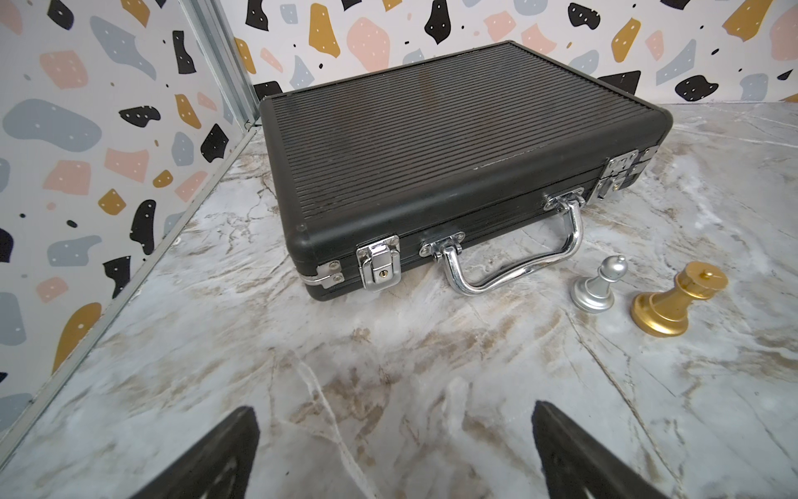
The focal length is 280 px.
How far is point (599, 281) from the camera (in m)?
0.178
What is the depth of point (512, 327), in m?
0.187
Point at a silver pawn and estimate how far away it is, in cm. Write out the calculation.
Pixel: (598, 285)
Edges: (577, 306), (627, 268)
Size in pixels = √((627 - 577)² + (306 - 268)²) = 63 px
Actual size ≈ 3.7 cm
Depth = focal length · actual size / size in pixels = 280 · 3.7 / 63 = 16.4 cm
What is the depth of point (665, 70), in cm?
36.3
